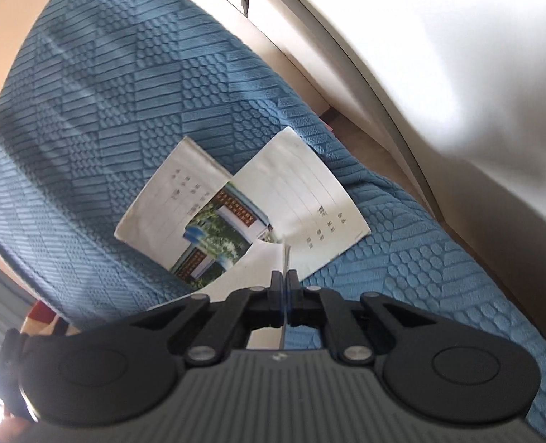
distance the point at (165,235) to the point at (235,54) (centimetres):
25
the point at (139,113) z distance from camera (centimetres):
27
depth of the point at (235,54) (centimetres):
25
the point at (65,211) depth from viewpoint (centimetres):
31
